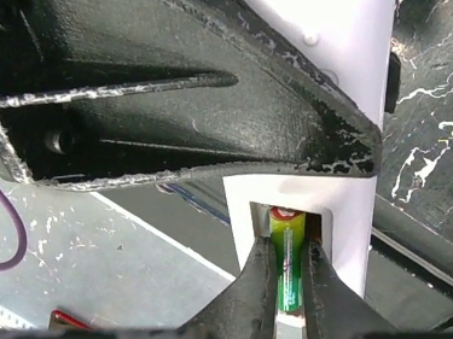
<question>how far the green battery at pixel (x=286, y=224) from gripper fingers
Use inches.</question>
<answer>0.7 inches</answer>
